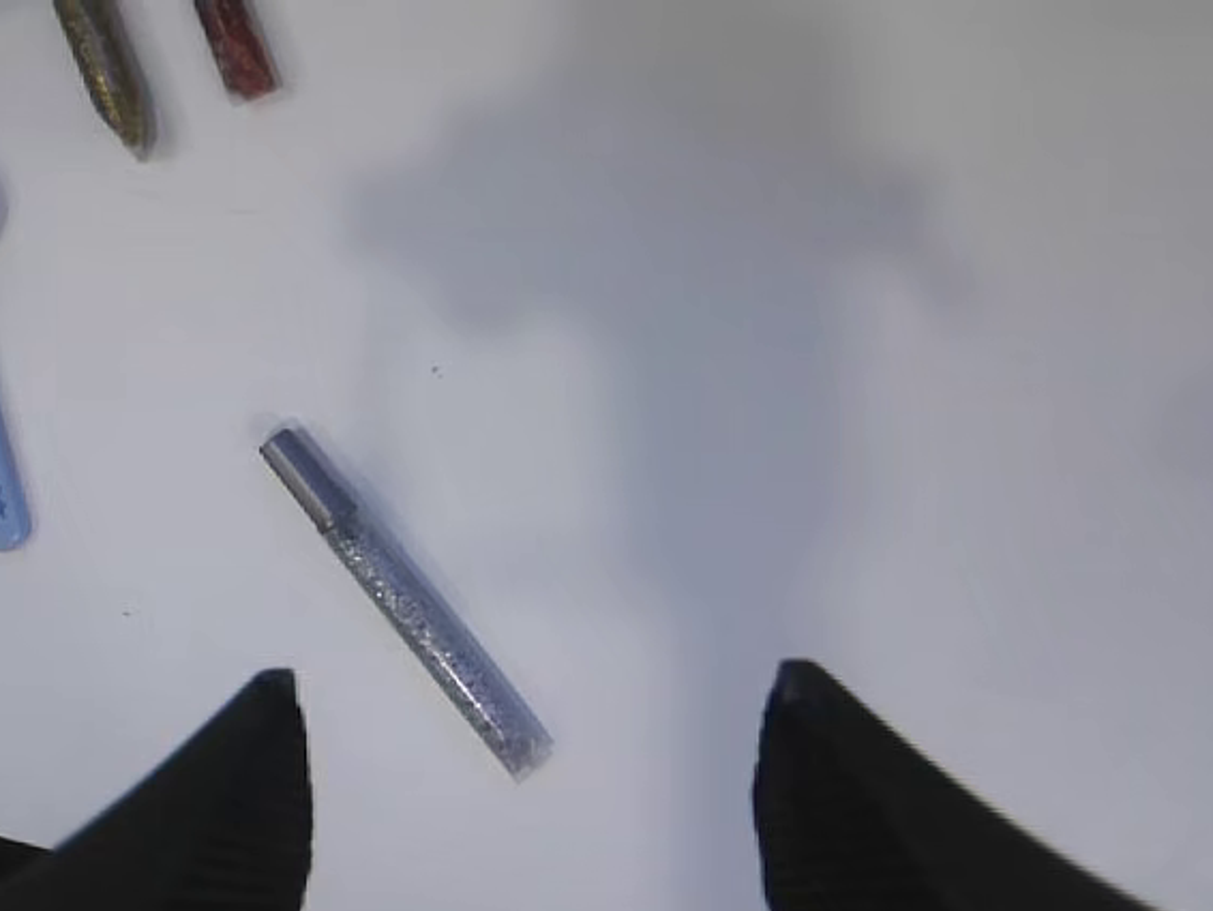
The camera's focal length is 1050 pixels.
What is the maximum extent of the silver glue stick (millimeters)? Answer in JSON. -> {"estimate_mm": 131}
The silver glue stick — how wide is it in reality (millimeters)? Answer in JSON. -> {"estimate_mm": 18}
How far is the silver glue stick from where the picture was taken (millimeters)? Answer in JSON. -> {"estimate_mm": 319}
